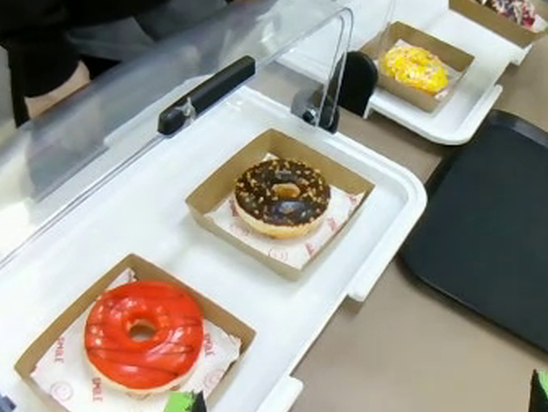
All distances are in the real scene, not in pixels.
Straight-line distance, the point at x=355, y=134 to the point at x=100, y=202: 31 cm.
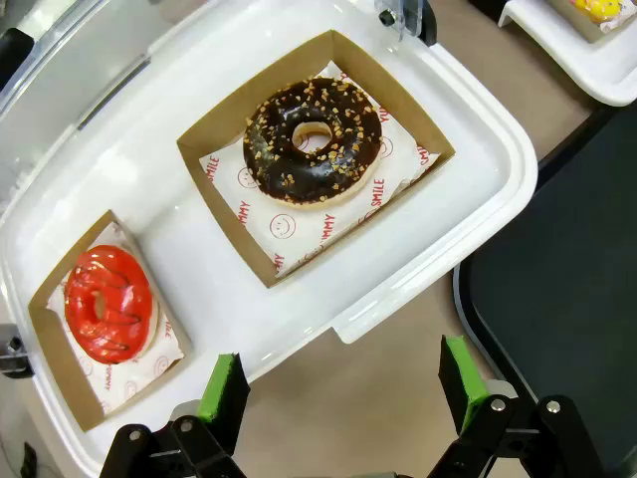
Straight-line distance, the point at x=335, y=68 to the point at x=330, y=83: 4 cm.
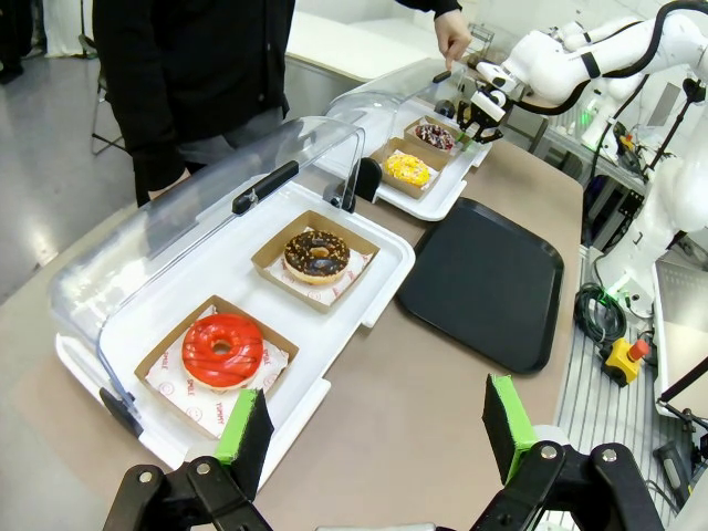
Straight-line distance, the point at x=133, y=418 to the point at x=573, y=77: 93 cm.
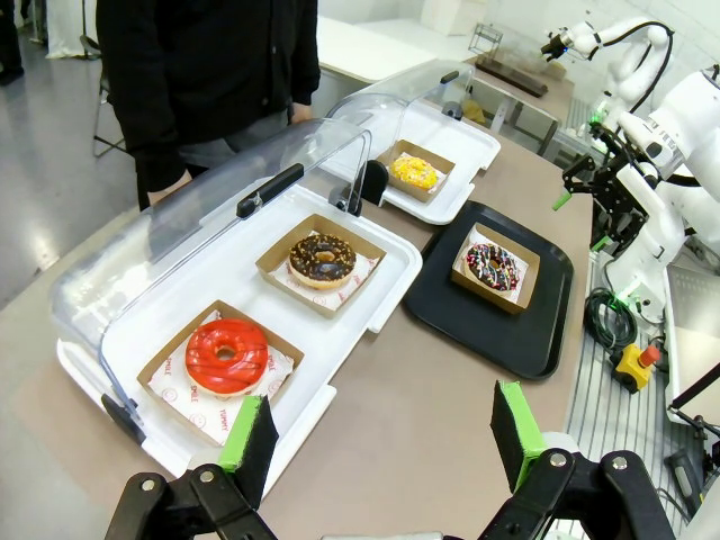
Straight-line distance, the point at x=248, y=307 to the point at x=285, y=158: 20 cm.
